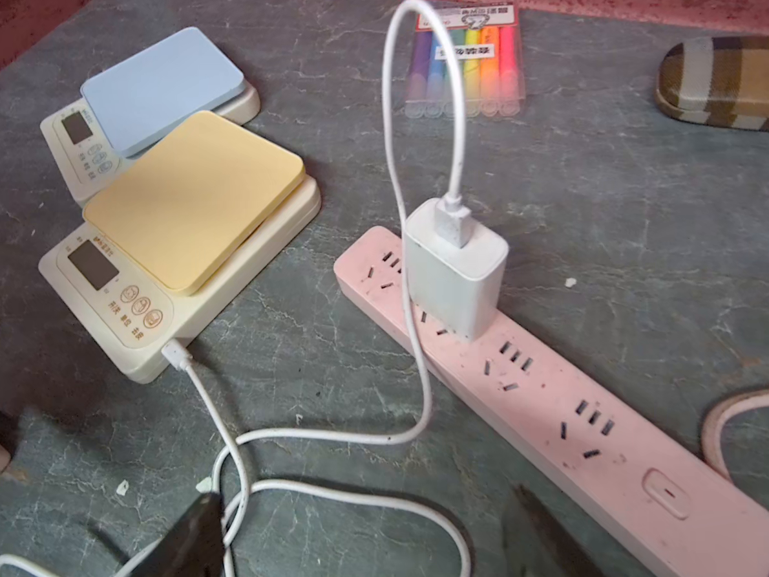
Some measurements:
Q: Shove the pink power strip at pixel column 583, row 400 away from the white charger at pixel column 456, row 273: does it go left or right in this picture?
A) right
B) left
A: A)
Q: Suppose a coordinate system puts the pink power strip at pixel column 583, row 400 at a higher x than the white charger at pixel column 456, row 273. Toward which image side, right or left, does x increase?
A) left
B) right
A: B)
